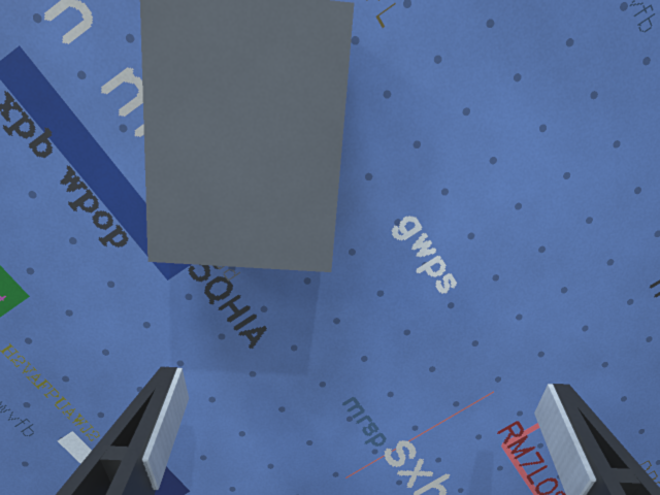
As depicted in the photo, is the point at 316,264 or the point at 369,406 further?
the point at 369,406

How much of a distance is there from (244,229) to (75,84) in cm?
6.7

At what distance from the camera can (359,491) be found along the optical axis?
0.17m

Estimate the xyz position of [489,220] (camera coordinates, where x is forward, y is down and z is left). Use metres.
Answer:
(0.141, -0.008, -0.049)

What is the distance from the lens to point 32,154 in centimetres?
12.9

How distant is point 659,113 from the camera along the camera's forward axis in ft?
0.44

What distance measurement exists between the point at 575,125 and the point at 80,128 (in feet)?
0.47

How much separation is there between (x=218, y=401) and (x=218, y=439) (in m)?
0.01

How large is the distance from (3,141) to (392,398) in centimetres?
14.3

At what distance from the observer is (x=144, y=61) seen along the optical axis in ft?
0.31

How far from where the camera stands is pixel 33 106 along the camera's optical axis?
0.13 m

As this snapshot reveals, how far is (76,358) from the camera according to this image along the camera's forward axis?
0.483 feet

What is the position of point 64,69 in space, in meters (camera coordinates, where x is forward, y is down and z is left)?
(0.124, -0.048, 0.072)

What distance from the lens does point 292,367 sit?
15.2 cm

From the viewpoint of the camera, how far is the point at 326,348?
5.94 inches

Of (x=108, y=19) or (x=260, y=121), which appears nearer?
(x=260, y=121)

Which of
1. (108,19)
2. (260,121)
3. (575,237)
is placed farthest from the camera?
(575,237)
